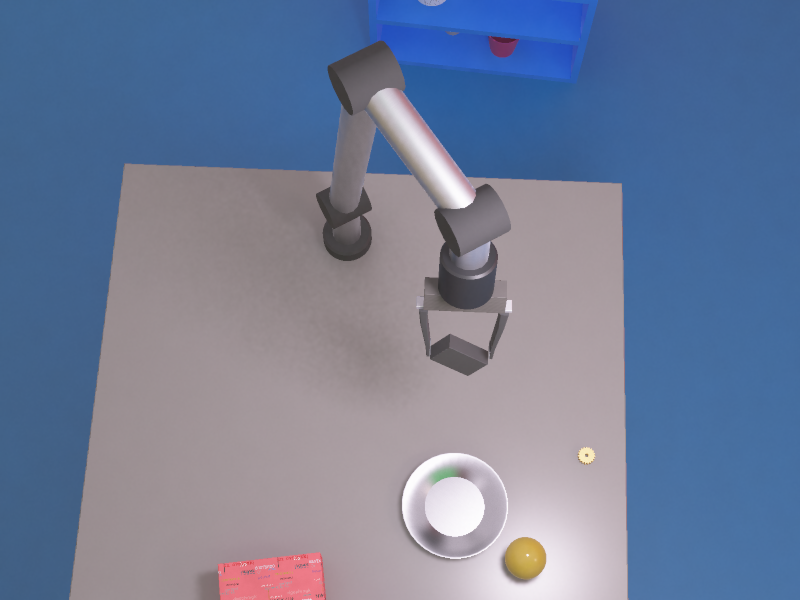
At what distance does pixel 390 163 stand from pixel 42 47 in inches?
36.95

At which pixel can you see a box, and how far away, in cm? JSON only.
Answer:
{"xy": [459, 355], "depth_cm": 179.2}

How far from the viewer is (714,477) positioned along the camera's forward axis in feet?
9.392

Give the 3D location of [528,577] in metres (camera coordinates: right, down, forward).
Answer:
(0.204, 0.440, 2.025)

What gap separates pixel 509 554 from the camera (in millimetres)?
2027

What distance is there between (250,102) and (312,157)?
0.716 feet

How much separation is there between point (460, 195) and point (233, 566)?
80.2cm

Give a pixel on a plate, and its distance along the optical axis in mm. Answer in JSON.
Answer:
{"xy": [454, 505], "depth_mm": 2102}

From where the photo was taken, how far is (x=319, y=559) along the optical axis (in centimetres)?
201.3

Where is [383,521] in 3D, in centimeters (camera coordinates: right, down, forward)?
(-2.7, 36.4, 209.7)

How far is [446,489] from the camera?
2.110 m

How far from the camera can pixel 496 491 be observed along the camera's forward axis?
2099 millimetres

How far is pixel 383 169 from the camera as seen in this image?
3.114 metres

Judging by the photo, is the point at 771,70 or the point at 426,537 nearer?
the point at 426,537

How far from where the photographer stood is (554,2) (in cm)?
304.1

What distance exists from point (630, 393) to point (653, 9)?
3.349 ft

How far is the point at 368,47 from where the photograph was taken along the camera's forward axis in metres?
1.509

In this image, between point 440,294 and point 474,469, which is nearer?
point 440,294

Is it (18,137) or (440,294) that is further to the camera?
(18,137)
